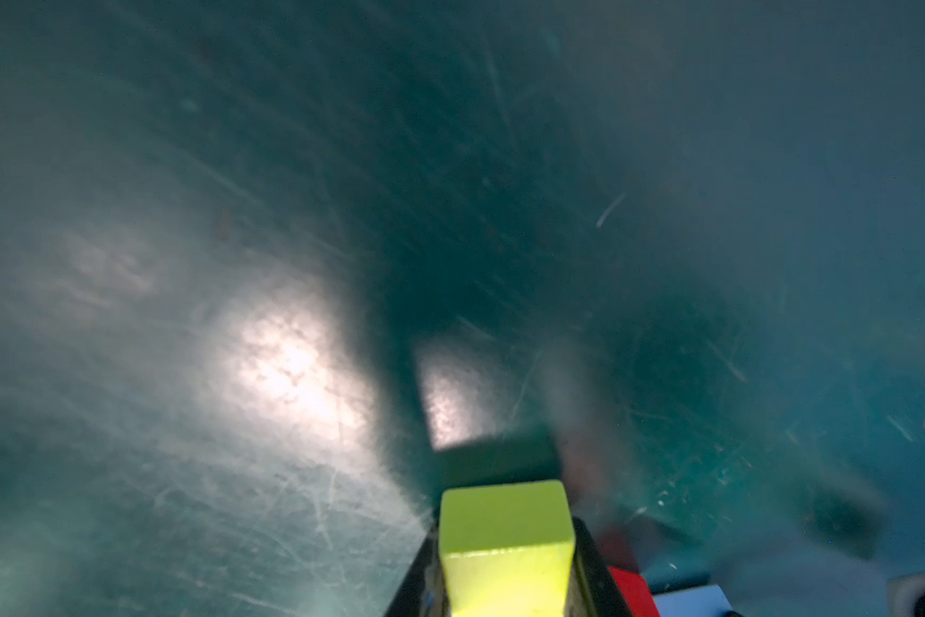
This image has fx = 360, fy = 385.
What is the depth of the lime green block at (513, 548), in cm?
8.1
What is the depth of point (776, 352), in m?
0.085
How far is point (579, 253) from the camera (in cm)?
6.3
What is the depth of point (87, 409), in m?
0.061
